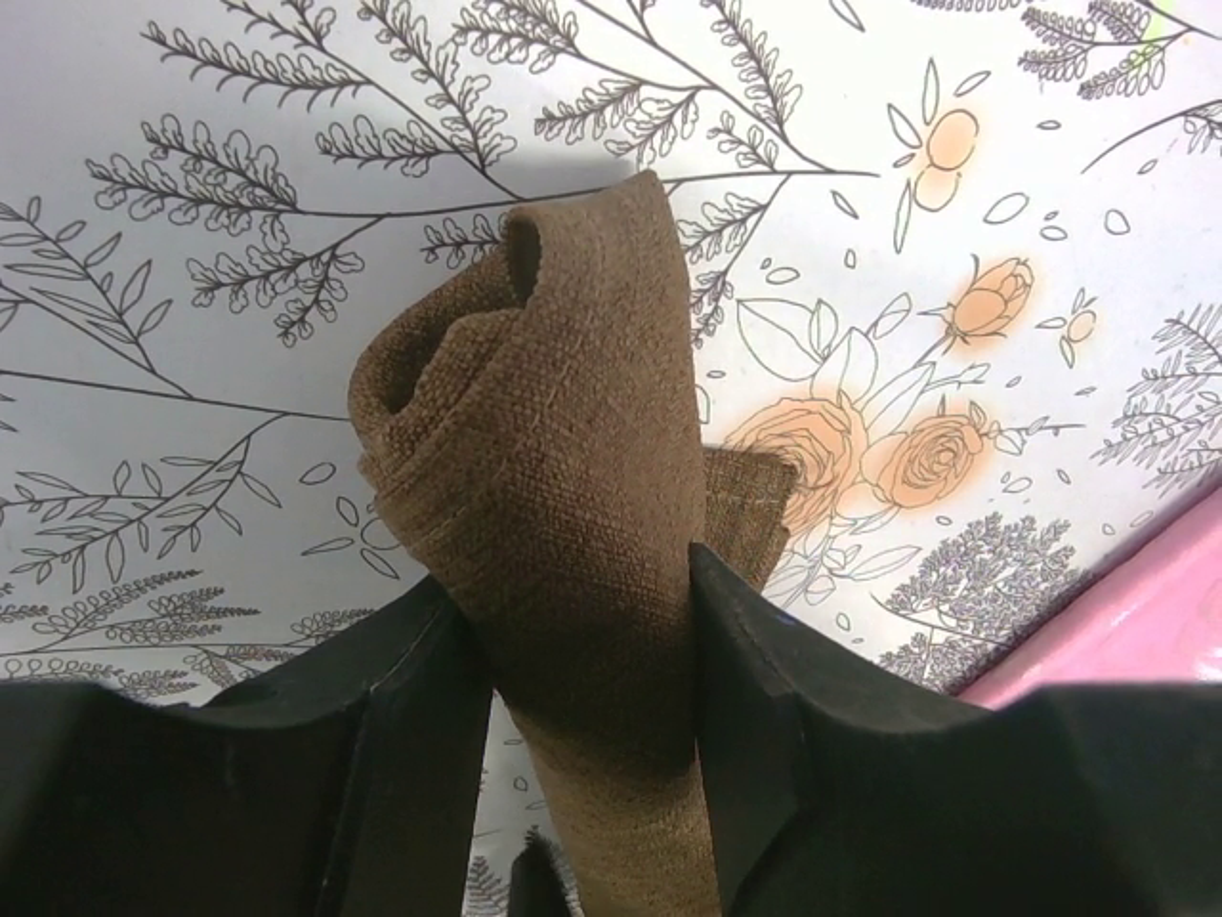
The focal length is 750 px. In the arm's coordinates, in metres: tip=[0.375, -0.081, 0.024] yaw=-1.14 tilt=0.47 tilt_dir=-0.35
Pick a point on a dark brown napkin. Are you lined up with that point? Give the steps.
Dark brown napkin: pixel (545, 423)
Going straight down, the gripper lands at: (589, 556)
Offset right in the image ≈ -0.016 m
Offset up in the image ≈ 0.046 m
Image right, in the arm's axes = (cos(yaw), sin(yaw)) = (cos(-1.14), sin(-1.14)) = (0.418, -0.909)
Image up, in the arm's axes = (-sin(yaw), cos(yaw)) = (0.909, 0.418)
Move = offset right · image right + offset up · image up = -0.016 · (0.418, -0.909) + 0.046 · (0.909, 0.418) = (0.035, 0.034) m
Goal = tip + move = (0.375, -0.081) + (0.035, 0.034) = (0.410, -0.047) m
Length of the move = √(0.035² + 0.034²) = 0.049 m
Lined up (within 0.02 m)? 0.049 ≥ 0.02, so no
